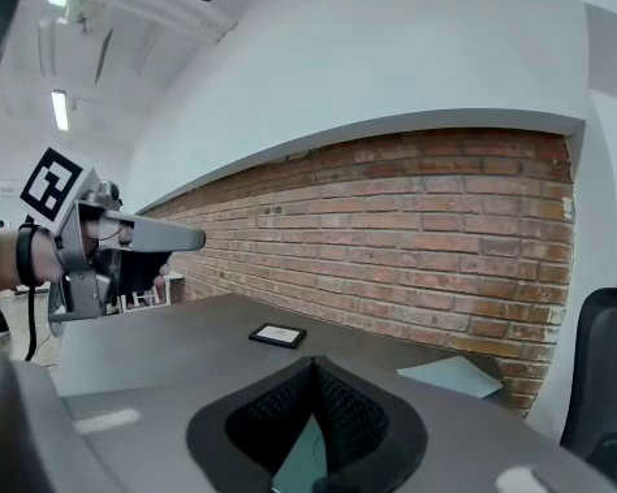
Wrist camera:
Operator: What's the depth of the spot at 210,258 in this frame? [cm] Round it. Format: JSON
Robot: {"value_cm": 120}
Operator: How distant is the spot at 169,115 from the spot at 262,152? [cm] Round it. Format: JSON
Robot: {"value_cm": 186}
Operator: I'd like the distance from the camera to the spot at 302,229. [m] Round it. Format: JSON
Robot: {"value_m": 0.78}
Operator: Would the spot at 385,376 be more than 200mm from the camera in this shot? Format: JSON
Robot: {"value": true}
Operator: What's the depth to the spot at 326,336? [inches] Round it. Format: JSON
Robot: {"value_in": 23}
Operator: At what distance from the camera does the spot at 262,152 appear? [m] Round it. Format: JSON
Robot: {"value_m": 0.76}
